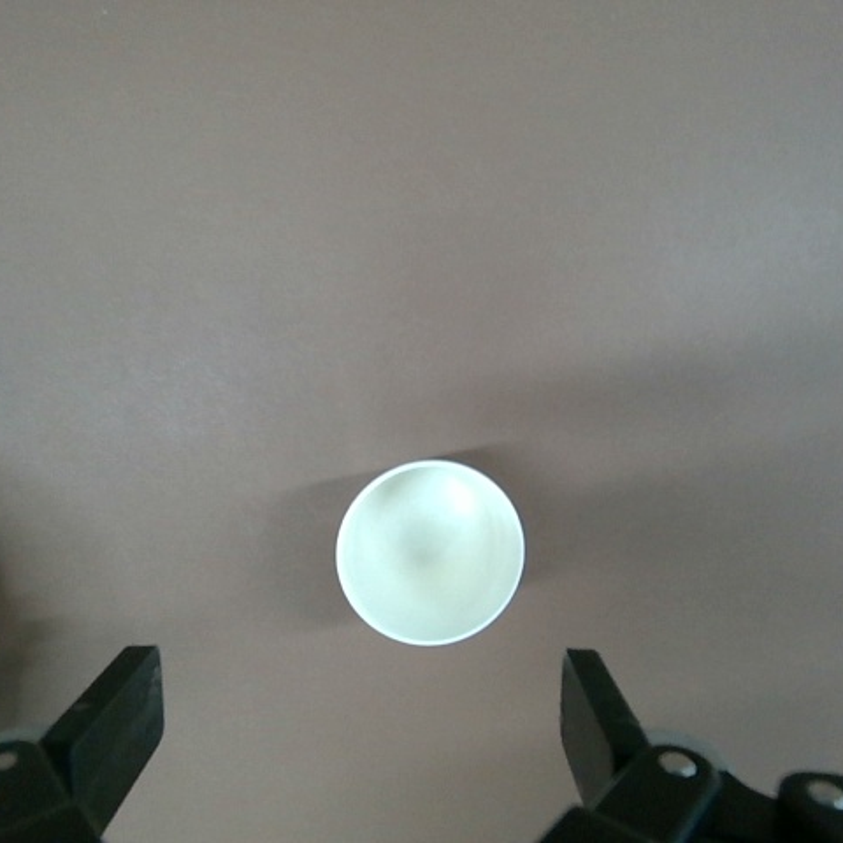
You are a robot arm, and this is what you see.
TCP to the cup along tool axis - 196 millimetres
the cup L/R - right
